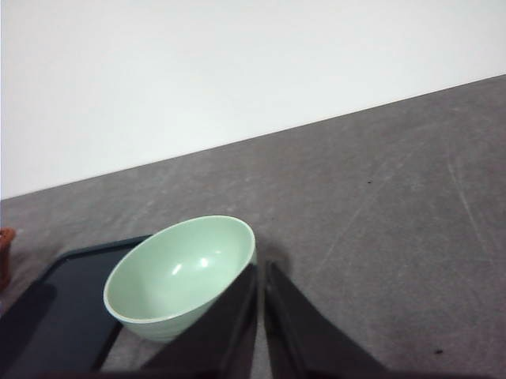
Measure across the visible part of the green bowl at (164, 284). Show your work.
True size ≈ 13.7 cm
Edges: (123, 324), (233, 217)
Size in the image = √((233 − 123)² + (324 − 217)²) = 153 px
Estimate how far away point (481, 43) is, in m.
0.637
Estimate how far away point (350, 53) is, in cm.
65.6
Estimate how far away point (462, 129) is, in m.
0.514
